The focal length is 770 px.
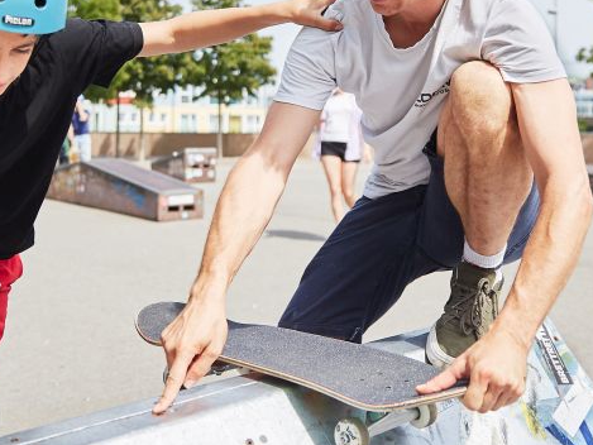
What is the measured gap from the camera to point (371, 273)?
295 cm

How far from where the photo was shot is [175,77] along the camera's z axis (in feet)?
99.3

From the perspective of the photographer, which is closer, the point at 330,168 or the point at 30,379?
the point at 30,379

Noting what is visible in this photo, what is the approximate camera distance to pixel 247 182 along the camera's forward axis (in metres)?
2.36

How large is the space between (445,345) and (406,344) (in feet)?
0.41

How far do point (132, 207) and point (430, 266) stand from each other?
6936 mm

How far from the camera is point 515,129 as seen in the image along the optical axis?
7.93 feet

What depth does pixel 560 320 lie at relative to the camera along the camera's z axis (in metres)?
4.88

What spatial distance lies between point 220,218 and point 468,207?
0.85 meters

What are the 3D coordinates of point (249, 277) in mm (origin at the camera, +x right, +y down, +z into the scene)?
(-361, 420, 5930)

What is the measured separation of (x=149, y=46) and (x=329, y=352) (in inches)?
48.0

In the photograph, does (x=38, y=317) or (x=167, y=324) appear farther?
(x=38, y=317)

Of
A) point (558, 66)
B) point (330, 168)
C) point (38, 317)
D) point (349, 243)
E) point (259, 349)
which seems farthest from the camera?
point (330, 168)

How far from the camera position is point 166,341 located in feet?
6.26

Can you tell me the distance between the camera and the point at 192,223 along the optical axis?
9.09 metres

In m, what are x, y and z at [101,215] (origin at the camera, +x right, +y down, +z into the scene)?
(-2.43, -0.08, 9.45)

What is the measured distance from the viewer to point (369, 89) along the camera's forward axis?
2.69 metres

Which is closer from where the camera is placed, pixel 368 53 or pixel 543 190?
pixel 543 190

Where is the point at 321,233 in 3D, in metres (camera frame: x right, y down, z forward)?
(0.27, 0.11, 8.43)

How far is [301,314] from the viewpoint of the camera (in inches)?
114

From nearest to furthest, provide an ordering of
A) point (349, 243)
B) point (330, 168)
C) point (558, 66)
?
point (558, 66), point (349, 243), point (330, 168)

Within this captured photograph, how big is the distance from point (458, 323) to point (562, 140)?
2.25 feet

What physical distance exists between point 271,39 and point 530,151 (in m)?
31.7
